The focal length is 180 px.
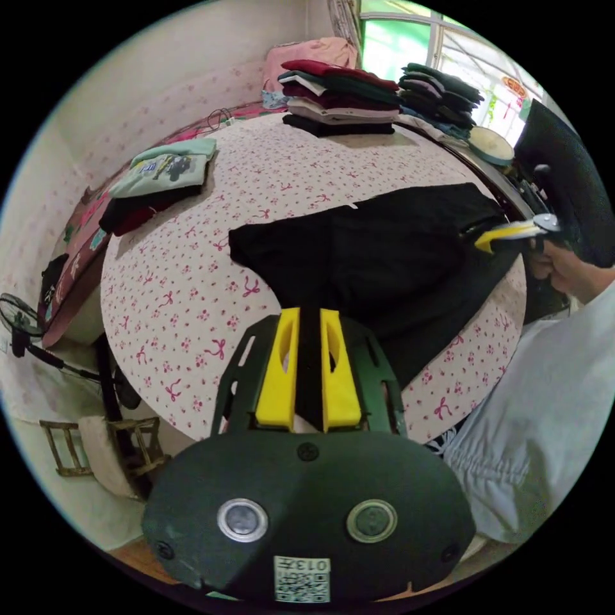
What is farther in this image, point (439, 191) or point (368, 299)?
point (439, 191)

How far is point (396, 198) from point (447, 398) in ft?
1.464

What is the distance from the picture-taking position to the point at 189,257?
334mm

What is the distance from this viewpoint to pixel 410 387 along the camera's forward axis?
246 millimetres

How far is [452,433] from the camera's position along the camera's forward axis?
0.714 feet

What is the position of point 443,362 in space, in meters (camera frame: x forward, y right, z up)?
(0.257, 0.232, -0.087)

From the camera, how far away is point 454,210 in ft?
1.204

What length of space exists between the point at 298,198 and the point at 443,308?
39.3cm

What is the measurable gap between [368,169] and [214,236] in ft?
1.597

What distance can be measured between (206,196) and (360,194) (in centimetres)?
43.1

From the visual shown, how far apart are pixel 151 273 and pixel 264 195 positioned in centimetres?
34.2

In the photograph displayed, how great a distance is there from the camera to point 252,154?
1.607 feet

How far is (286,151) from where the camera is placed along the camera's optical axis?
1.589ft

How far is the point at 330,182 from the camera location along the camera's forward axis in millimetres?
407

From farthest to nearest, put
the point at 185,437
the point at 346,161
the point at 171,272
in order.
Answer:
1. the point at 346,161
2. the point at 171,272
3. the point at 185,437

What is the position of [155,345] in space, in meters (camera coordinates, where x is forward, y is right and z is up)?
(0.270, -0.303, -0.065)

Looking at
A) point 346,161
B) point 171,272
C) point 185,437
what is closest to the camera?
point 185,437

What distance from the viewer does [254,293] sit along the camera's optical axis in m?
0.301

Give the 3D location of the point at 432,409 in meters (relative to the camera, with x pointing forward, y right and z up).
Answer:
(0.232, 0.202, -0.161)

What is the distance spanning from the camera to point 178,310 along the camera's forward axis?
29.3 centimetres

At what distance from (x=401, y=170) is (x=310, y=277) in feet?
1.786

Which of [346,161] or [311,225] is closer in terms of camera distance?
[311,225]

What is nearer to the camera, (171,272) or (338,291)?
(338,291)
